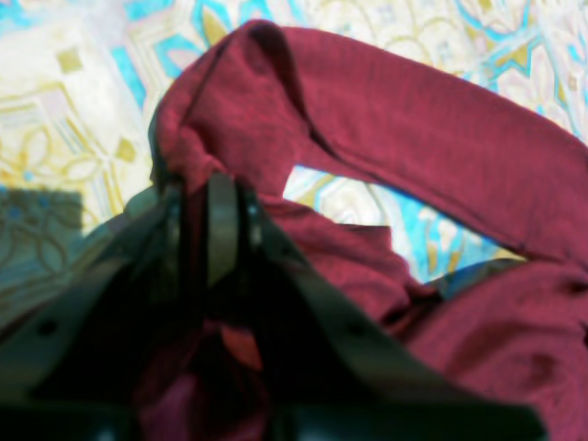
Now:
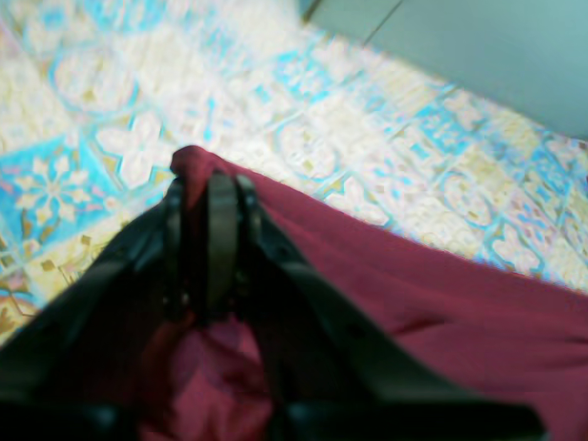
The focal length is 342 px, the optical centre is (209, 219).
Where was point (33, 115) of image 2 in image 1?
out of view
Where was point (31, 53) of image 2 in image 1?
out of view
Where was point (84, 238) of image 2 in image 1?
out of view
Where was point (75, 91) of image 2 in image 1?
out of view
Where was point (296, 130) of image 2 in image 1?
out of view
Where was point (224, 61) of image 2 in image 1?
out of view
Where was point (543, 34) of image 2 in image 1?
out of view
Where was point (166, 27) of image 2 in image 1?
out of view
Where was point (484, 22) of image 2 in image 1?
out of view
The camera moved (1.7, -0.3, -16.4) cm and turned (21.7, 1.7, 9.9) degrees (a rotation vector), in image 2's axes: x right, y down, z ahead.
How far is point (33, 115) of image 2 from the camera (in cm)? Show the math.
In image 1: out of view, so can't triangulate
Depth by eye ≈ 30.1 cm
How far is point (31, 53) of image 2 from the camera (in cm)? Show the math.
In image 1: out of view, so can't triangulate
Depth by eye ≈ 33.1 cm
